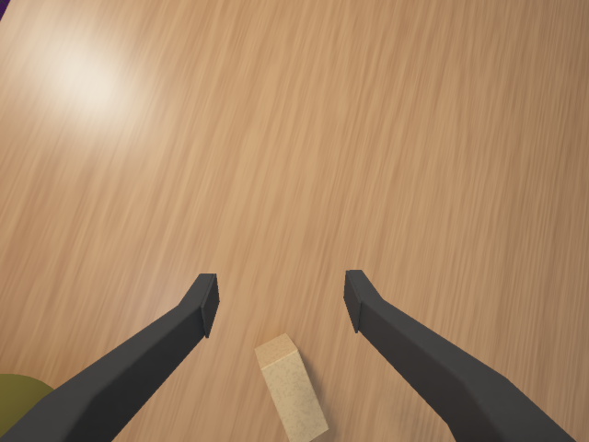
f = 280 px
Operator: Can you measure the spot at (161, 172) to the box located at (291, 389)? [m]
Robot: The box located at (291, 389) lies at a distance from the spot at (161, 172) of about 0.191 metres.
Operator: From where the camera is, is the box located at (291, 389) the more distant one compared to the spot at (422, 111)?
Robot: No.
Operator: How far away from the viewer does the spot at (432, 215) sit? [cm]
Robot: Along the camera's viewing axis, the spot at (432, 215) is 28.5 centimetres out.
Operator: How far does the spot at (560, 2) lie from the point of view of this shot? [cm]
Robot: Looking through the camera, the spot at (560, 2) is about 36.1 centimetres away.
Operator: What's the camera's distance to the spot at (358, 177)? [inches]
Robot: In camera coordinates, the spot at (358, 177) has a depth of 10.5 inches.
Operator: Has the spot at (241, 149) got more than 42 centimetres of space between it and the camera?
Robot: No.
